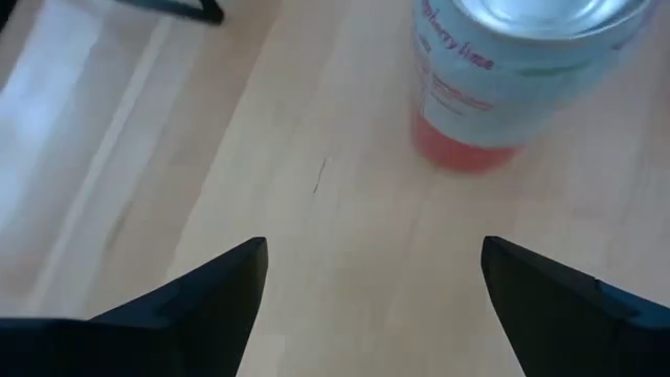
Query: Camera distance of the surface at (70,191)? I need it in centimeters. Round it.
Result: about 24 centimeters
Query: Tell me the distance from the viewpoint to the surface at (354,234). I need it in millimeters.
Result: about 202 millimeters
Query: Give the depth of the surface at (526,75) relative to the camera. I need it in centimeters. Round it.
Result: about 9 centimeters
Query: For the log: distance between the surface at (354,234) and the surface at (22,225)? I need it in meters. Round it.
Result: about 0.25 meters
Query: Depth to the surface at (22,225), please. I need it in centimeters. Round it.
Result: about 25 centimeters
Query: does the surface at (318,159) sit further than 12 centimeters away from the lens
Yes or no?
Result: yes
